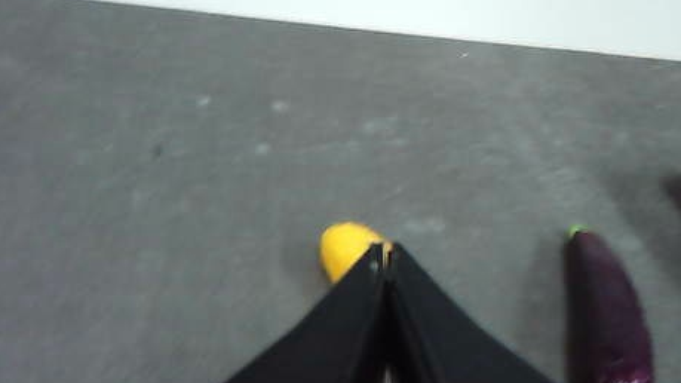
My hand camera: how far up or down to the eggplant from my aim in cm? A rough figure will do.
down 17
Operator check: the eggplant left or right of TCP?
right
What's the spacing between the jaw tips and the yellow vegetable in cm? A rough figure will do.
27
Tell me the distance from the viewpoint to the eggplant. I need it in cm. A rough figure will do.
39
